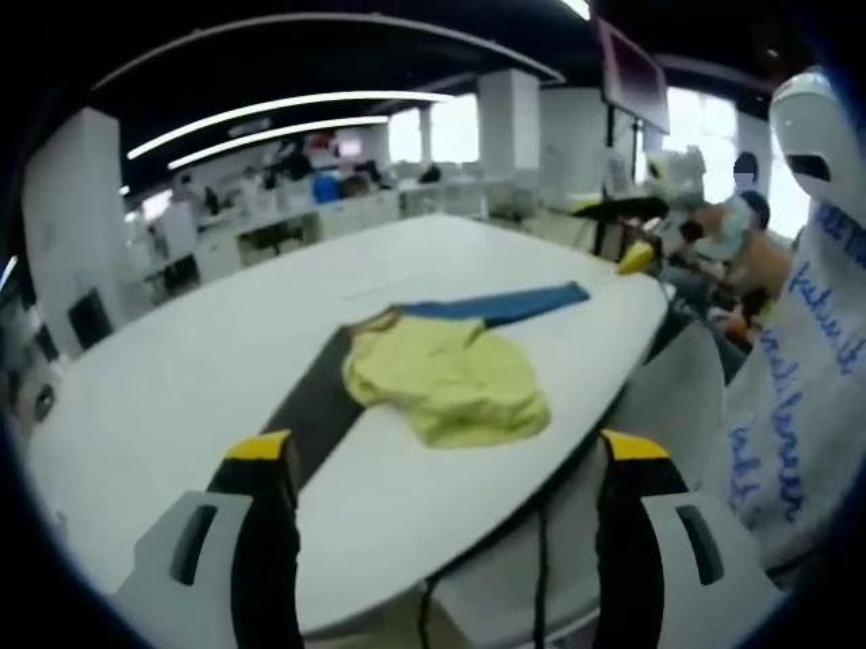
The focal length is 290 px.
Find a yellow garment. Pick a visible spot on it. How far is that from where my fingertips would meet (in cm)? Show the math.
Where the fingertips would meet: at (438, 428), depth: about 12.4 cm
Yellow garment: at (462, 381), depth: about 42.2 cm
Forward = object depth - fingertip depth = 42.2 - 12.4 = 29.8 cm
Right of the fingertips: about 2.9 cm
Down from the fingertips: about 4.6 cm
Distance = sqrt(forward^2 + right^2 + down^2) = sqrt(29.8^2 + 2.9^2 + 4.6^2) = 30.3 cm
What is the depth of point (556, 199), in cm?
446.7
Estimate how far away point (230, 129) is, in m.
3.427
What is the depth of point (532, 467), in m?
0.301
